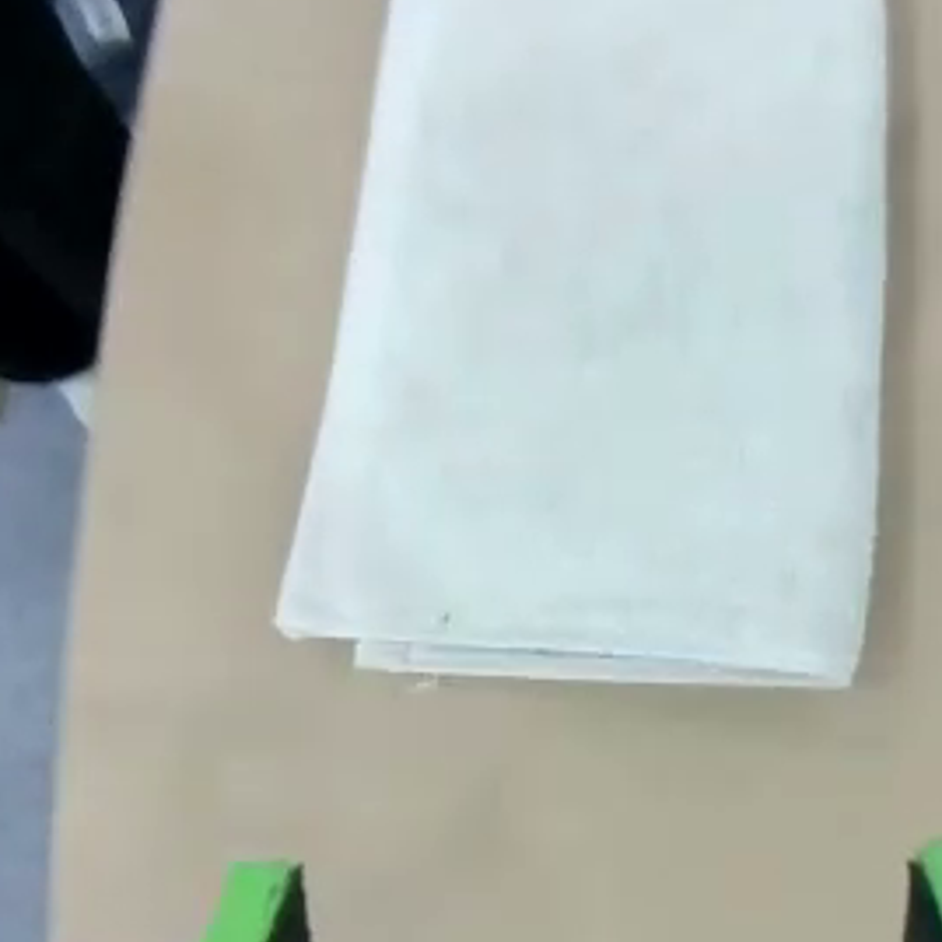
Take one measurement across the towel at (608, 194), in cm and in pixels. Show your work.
Physical span ≈ 17.4 cm
Endpoints: (361, 185), (883, 205)
Span in pixels = sqrt((883 - 361)^2 + (205 - 185)^2) = 522 px
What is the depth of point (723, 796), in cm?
35.9
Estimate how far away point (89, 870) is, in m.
0.386
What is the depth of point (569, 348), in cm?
39.1
